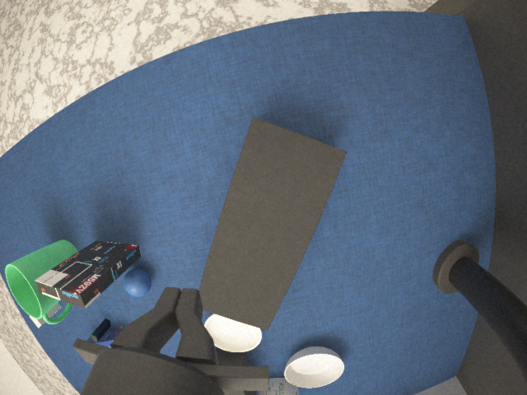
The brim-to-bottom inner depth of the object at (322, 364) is 2.4 cm.
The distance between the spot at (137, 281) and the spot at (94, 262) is 6.7 cm.
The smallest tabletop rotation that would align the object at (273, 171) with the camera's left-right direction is 71 degrees.
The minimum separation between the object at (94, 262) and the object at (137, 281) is 1.3 cm.
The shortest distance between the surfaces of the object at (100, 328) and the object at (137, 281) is 14.0 cm.
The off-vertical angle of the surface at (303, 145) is 90 degrees.
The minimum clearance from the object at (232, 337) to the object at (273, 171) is 1.4 cm.
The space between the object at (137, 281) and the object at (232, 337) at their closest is 9.5 cm.
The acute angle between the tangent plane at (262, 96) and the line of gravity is 90 degrees.
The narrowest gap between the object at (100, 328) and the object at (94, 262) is 15.4 cm.
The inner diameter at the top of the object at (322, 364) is 9.6 cm.
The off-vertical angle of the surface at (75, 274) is 0 degrees.
